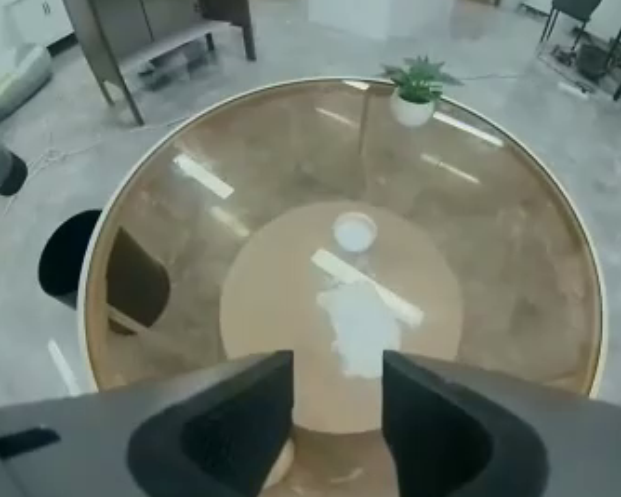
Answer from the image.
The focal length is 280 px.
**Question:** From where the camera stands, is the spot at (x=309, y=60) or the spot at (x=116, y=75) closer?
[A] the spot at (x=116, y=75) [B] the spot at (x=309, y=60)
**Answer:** [A] the spot at (x=116, y=75)

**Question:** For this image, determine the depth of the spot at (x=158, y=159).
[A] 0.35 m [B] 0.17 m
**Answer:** [A] 0.35 m

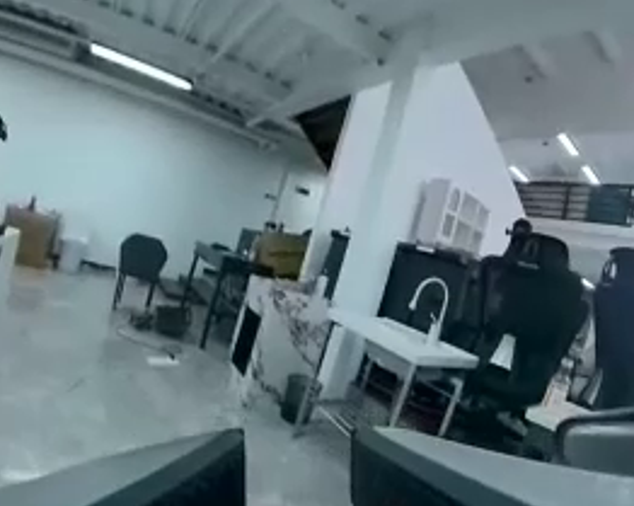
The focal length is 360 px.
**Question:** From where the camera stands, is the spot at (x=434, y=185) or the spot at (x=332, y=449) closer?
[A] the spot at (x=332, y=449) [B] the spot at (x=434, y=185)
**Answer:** [A] the spot at (x=332, y=449)

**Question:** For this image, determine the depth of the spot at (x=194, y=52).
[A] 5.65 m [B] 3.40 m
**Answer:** [B] 3.40 m

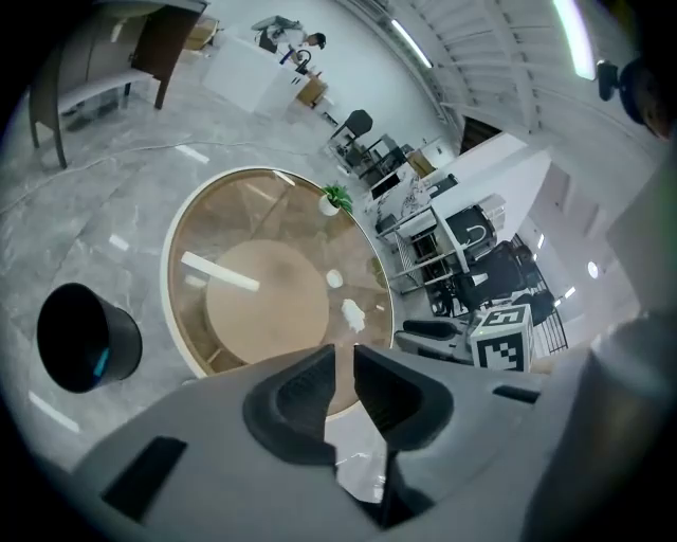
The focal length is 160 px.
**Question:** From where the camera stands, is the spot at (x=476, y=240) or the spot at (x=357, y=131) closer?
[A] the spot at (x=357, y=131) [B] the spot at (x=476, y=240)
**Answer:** [B] the spot at (x=476, y=240)

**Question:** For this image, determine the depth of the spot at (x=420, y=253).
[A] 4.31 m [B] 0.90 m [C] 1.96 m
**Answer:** [C] 1.96 m

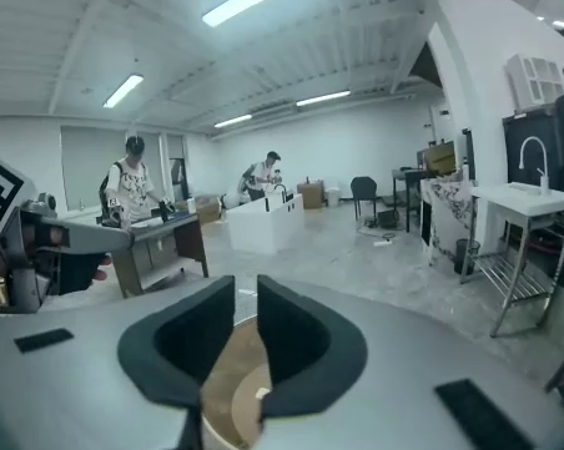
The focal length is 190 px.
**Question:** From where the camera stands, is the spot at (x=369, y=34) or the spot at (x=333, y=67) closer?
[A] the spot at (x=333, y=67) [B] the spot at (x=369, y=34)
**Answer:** [B] the spot at (x=369, y=34)

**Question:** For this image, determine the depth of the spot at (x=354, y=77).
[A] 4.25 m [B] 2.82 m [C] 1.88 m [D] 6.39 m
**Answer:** [B] 2.82 m

